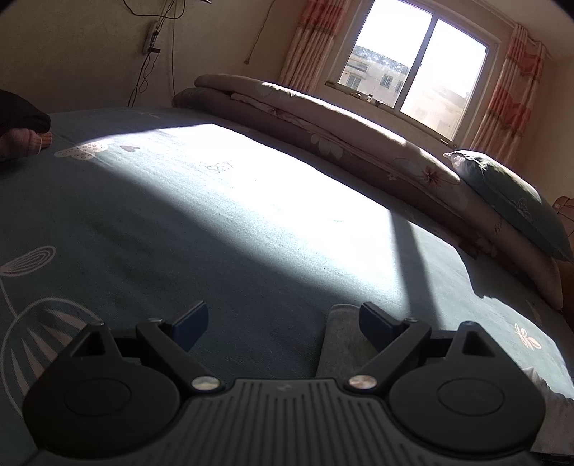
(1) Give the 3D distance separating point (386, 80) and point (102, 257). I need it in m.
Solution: Approximately 2.728 metres.
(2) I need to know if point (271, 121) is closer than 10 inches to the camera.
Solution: no
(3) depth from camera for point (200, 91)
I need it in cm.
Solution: Maybe 96.8 centimetres.
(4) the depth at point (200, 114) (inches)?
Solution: 34.9 inches.
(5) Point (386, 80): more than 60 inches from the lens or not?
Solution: yes
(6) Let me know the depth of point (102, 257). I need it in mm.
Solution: Estimated at 203 millimetres.
